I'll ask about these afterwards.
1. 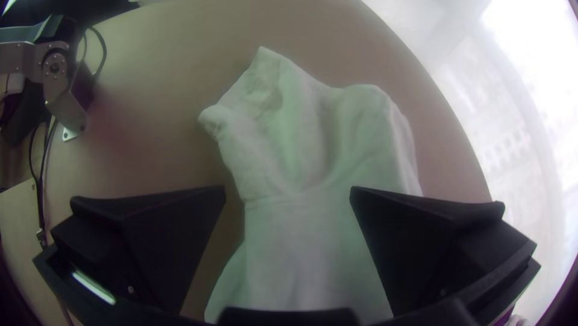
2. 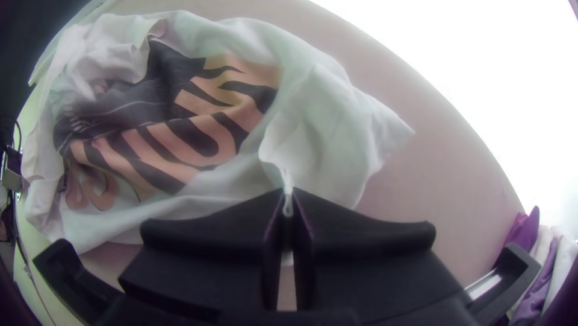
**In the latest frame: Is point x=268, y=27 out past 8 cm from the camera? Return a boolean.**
true

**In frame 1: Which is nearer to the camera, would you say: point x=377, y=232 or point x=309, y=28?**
point x=377, y=232

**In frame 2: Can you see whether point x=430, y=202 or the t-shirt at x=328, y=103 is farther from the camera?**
point x=430, y=202

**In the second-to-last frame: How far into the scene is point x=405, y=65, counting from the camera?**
approx. 37.6 cm

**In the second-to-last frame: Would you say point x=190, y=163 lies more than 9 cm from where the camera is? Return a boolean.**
true

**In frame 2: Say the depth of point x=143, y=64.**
approx. 18.3 cm

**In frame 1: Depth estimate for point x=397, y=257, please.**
approx. 6.1 cm

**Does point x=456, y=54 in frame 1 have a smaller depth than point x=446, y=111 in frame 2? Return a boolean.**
false

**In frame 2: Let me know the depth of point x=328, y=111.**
approx. 14.3 cm

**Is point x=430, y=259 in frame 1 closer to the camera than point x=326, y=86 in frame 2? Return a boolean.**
true

